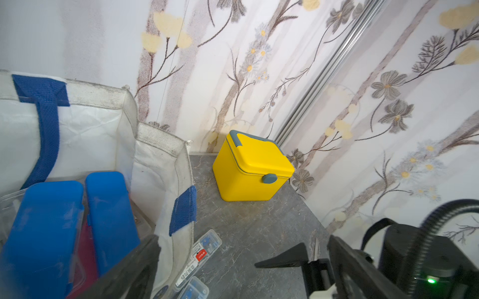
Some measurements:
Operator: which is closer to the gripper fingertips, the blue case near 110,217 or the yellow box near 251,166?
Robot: The blue case.
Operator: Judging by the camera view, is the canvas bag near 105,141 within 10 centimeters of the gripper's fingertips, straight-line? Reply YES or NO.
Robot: NO.
